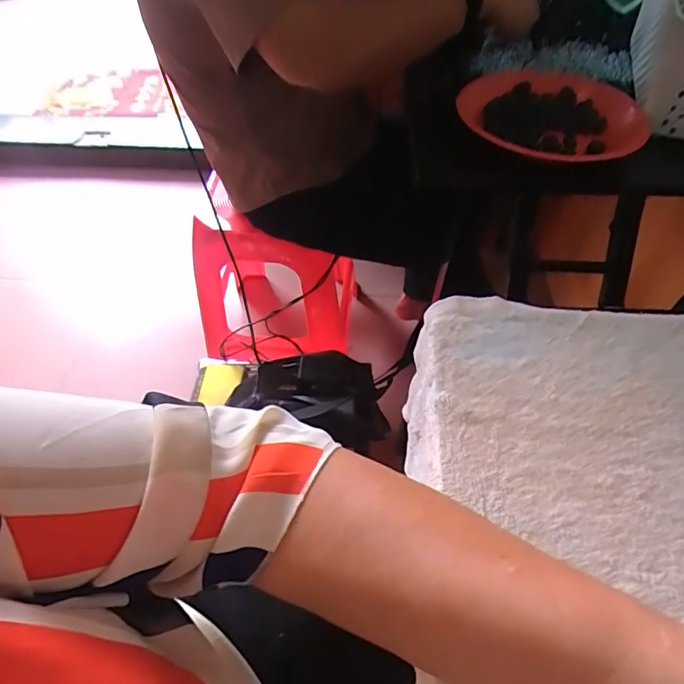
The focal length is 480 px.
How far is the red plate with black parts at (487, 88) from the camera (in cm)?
54.5
